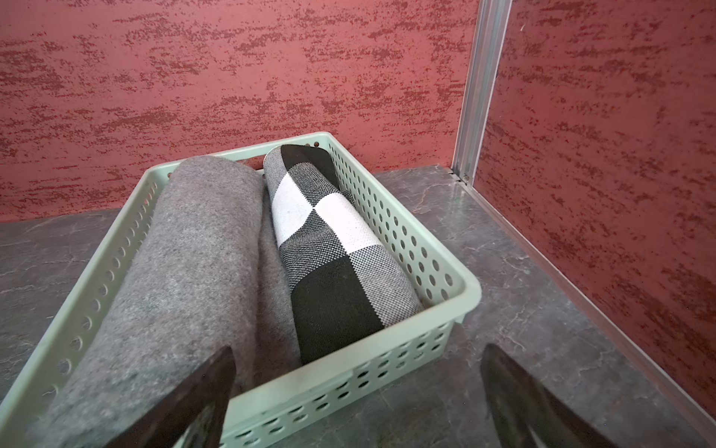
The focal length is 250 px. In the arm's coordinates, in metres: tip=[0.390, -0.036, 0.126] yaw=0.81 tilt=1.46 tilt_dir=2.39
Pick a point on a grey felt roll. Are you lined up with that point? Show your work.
Grey felt roll: pixel (194, 251)
Spot straight below the gripper: below the image
Gap right in the image ≈ -0.133 m
Gap up in the image ≈ 0.104 m
Image right, in the arm's axes = (cos(yaw), sin(yaw)) = (cos(0.81), sin(0.81)) = (0.689, 0.724)
Image up, in the arm's axes = (-sin(yaw), cos(yaw)) = (-0.724, 0.689)
Move = gap right × image right + gap up × image up = -0.133 × (0.689, 0.724) + 0.104 × (-0.724, 0.689) = (-0.167, -0.025) m
New position = tip + move = (0.390, -0.036) + (-0.167, -0.025) = (0.223, -0.061) m
Distance to move = √((-0.167)² + (-0.025)²) = 0.169 m
Lined up (within 0.02 m)? 0.169 ≥ 0.02, so no
